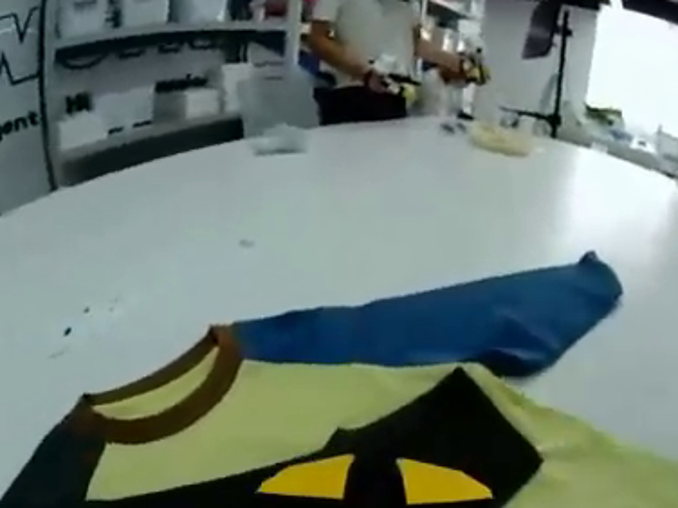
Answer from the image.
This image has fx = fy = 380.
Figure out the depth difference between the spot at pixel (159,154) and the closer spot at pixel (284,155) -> 147.3 centimetres
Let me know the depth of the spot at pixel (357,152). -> 90.5 centimetres
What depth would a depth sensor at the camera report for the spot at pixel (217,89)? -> 213.7 centimetres
